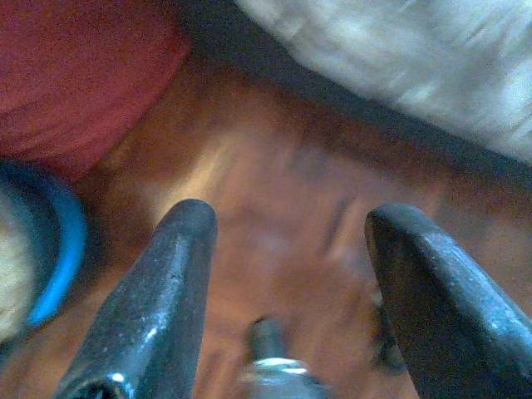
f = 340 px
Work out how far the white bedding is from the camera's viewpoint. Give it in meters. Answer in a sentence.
The depth is 0.350 m.

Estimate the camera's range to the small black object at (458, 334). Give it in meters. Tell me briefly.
Depth: 0.060 m.

